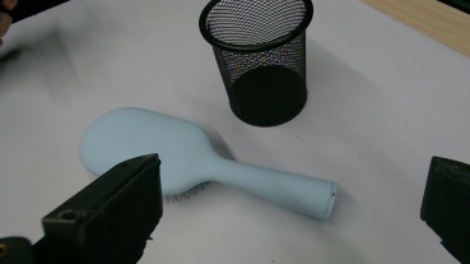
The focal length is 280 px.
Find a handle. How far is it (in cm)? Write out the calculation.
Position in the image: (303, 193)
Edges: (212, 175), (333, 201)
Apparent span = sqrt((333 - 212)**2 + (201 - 175)**2) = 124 px
Actual span ~ 9.5 cm
Depth = focal length * actual span / apparent span = 280 * 9.5 / 124 = 21.5 cm
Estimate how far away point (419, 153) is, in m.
0.239
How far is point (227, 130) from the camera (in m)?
0.279
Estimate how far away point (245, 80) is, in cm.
22.6
